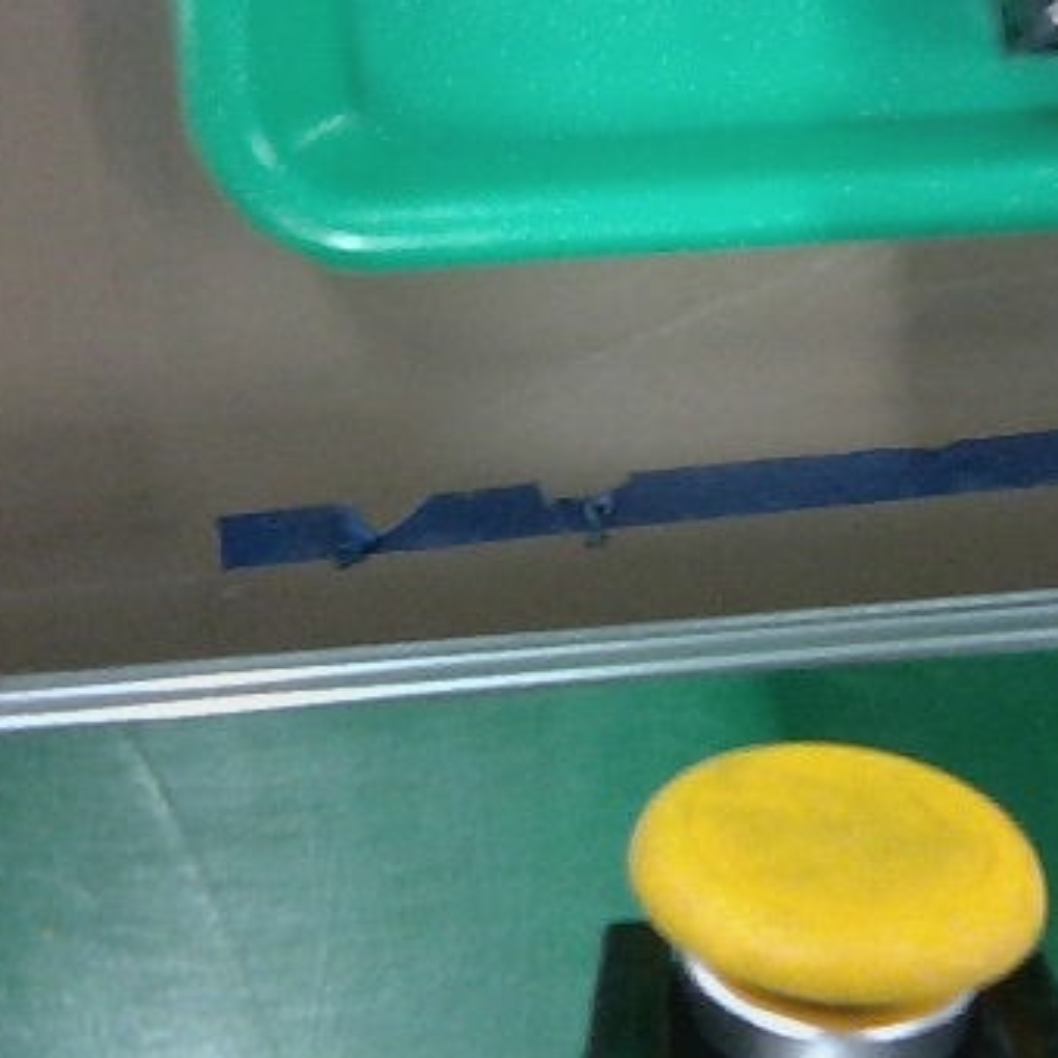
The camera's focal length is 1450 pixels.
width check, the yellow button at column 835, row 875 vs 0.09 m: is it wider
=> no
